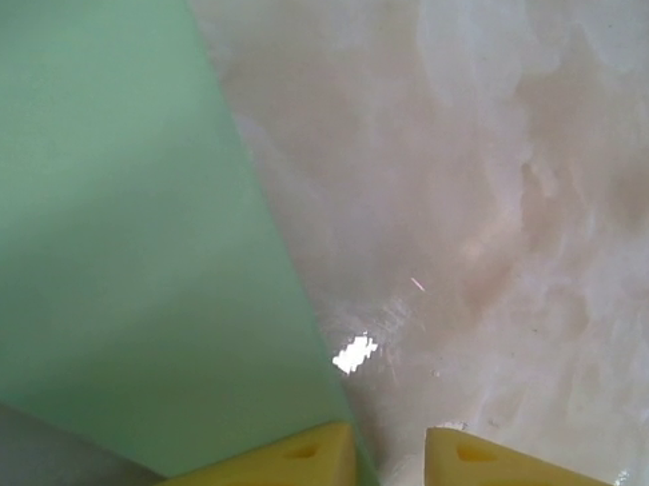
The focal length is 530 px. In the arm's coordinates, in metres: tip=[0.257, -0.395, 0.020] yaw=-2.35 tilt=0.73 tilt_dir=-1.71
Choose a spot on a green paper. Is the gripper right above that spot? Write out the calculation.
Green paper: at (139, 315)
Going straight down, the gripper lands at: (371, 441)
Error right in the image ≈ -0.040 m
Error up in the image ≈ 0.026 m
Image right, in the arm's axes = (cos(yaw), sin(yaw)) = (cos(-2.35), sin(-2.35)) = (-0.703, -0.711)
Image up, in the arm's axes = (-sin(yaw), cos(yaw)) = (0.711, -0.703)
Move = error right * image right + error up * image up = -0.040 * (-0.703, -0.711) + 0.026 * (0.711, -0.703) = (0.047, 0.010) m
New position = tip + move = (0.257, -0.395) + (0.047, 0.010) = (0.304, -0.385) m
Length of the move = sqrt(0.047^2 + 0.010^2) = 0.048 m
Lined up (within 0.02 m)? 0.048 >= 0.02, so no
